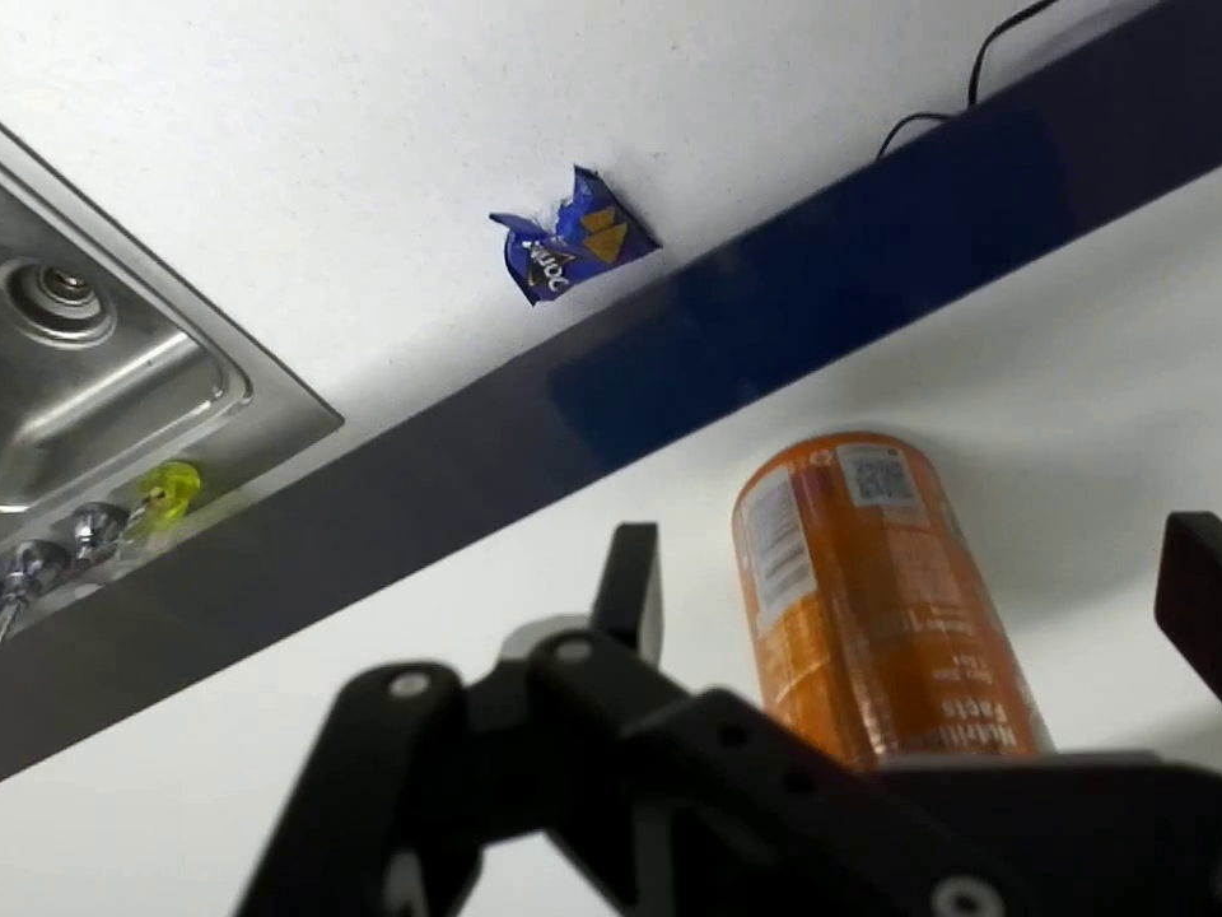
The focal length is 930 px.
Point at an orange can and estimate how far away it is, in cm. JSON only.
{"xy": [887, 666], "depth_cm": 17.8}
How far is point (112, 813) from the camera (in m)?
0.288
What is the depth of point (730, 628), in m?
0.273
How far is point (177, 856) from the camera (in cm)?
30.9
